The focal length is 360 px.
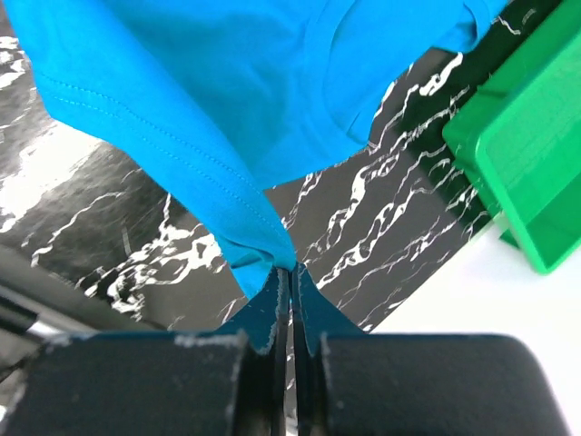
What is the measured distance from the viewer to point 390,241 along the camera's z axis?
39.5 cm

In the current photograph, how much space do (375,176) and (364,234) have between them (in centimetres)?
6.4

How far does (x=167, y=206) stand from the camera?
0.289 metres

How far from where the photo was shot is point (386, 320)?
45.2cm

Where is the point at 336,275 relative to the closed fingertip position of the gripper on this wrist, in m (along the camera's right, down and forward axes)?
(0.048, 0.039, 0.238)

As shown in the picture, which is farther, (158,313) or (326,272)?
(326,272)

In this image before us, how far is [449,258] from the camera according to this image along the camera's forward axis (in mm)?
444

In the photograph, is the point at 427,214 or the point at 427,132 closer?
the point at 427,132

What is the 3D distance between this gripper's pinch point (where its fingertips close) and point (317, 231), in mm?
205

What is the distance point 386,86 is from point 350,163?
0.073 m

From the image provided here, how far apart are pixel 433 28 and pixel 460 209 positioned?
0.209 metres

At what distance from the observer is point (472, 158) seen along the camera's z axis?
0.307 metres

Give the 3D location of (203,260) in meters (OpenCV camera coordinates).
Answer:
(-0.082, 0.035, 0.322)

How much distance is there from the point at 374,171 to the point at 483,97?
12.2 centimetres

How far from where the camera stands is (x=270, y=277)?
121mm

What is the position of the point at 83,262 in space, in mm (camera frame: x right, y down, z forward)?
(-170, 32, 284)

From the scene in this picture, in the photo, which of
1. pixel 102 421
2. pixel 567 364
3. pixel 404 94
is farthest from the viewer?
pixel 567 364

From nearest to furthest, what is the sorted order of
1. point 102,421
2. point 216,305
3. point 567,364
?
point 102,421
point 216,305
point 567,364

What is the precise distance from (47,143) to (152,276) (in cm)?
13.1

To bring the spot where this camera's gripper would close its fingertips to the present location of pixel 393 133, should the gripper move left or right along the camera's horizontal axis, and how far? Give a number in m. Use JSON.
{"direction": "right", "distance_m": 0.096}

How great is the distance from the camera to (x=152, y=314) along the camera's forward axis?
0.327 metres

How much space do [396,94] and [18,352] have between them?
1.273 feet

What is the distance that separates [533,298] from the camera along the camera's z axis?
0.430m

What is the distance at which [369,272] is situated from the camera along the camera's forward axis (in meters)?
0.403

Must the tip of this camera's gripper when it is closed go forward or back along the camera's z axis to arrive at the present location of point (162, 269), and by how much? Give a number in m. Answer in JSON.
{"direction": "forward", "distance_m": 0.162}

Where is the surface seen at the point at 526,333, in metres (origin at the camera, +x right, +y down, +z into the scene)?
(0.272, 0.131, 0.413)
